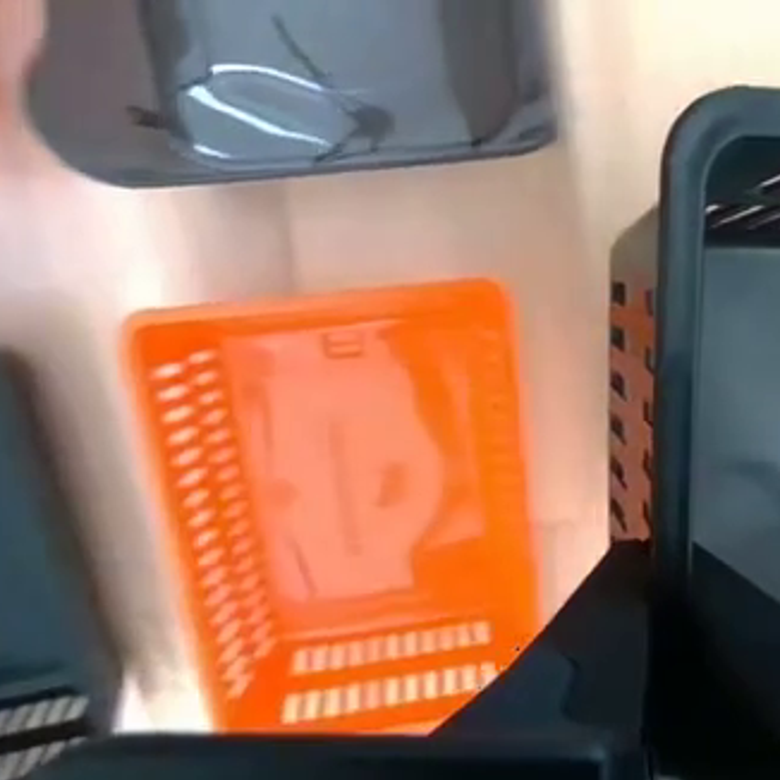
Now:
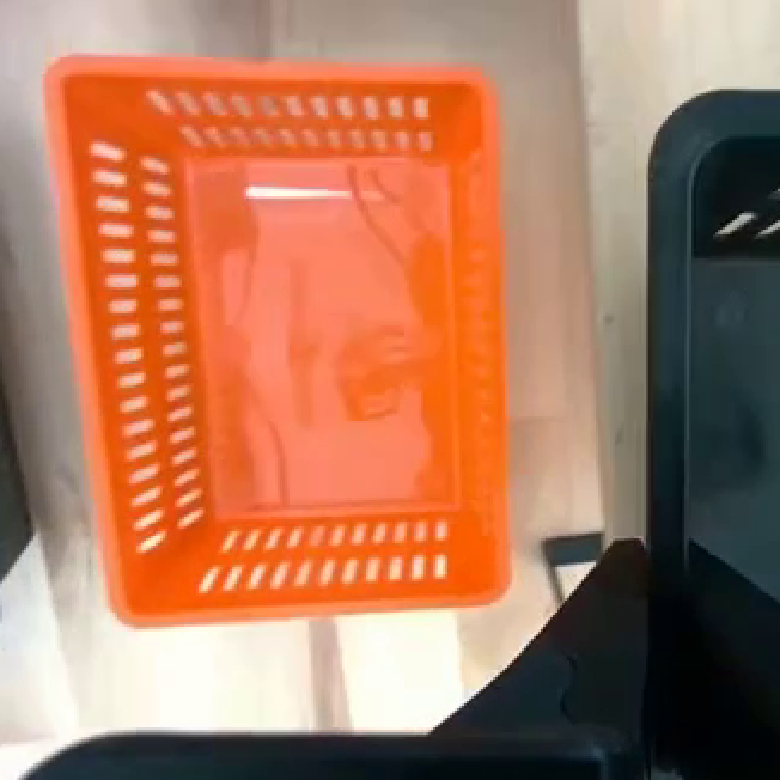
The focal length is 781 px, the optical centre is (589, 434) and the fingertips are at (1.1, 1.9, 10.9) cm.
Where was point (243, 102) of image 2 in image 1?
[285, 316]
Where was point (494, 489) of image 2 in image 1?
[524, 592]
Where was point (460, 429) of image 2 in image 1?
[492, 544]
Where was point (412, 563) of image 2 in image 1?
[463, 669]
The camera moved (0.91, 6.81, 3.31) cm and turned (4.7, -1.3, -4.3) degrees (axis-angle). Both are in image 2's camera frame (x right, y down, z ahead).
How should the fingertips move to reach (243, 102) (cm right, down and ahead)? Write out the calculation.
Same point in image 1: (285, 316)
Lens distortion: small
Corrected for the turn = (285, 316) rotated by (-4.7, 1.3, 4.3) degrees = (315, 360)
Disparity in y = 360 - 102 = 258 px
Pixels from centre = 360 - 434 = -74 px
Depth = (focal length * move down - pixels from centre * move ahead) / disparity = (781 * 6.81 - (-74) * 3.31) / 258 = (5318.61 - (-244.94)) / 258 = 5563.55 / 258 = 21.6 cm
Right of the camera ≈ -9.7 cm
Down from the camera ≈ -9.3 cm
From the fingertips = (right, down, depth) - fingertips = (-9.7, -9.3, 21.6) - (1.1, 1.9, 10.9) = (-10.8, -11.2, 10.7) cm
If I closed now, would that point be between the fingertips? no
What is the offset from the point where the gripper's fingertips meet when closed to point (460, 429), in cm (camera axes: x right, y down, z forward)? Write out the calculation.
Same point in image 1: (492, 544)
Lens distortion: small
Corrected for the turn = (492, 544) rotated by (-4.7, 1.3, 4.3) degrees = (498, 603)
Disparity in y = 603 - 429 = 174 px
Pixels from centre = 603 - 434 = 169 px
Depth = (focal length * move down - pixels from centre * move ahead) / disparity = (781 * 6.81 - 169 * 3.31) / 174 = (5318.61 - 559.39) / 174 = 4759.22 / 174 = 27.4 cm
Right of the camera = (x - centre x) * depth / focal length = (460 - 589) * 27.4 / 781 = -4.5 cm
Down from the camera = (y - centre y) * depth / focal length = (429 - 434) * 27.4 / 781 = -0.2 cm
From the fingertips = (right, down, depth) - fingertips = (-4.5, -0.2, 27.4) - (1.1, 1.9, 10.9) = (-5.6, -2.1, 16.5) cm
If I closed now, would that point be between the fingertips? no
